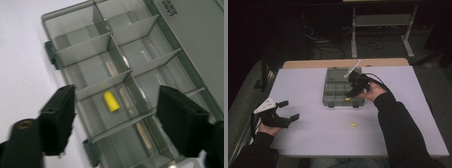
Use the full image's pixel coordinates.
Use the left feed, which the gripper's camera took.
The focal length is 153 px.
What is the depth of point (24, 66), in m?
0.198
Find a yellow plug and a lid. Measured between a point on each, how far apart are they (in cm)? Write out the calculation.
Yellow plug: pixel (111, 101), depth ≈ 17.6 cm
Lid: pixel (205, 52), depth ≈ 20.9 cm
Offset across the image ≈ 14.7 cm
Depth offset = 20.9 - 17.6 = 3.3 cm
Total distance = sqrt(offset across the image^2 + depth offset^2) = sqrt(14.7^2 + 3.3^2) = 15.1 cm
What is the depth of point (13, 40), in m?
0.207
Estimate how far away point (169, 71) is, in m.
0.202
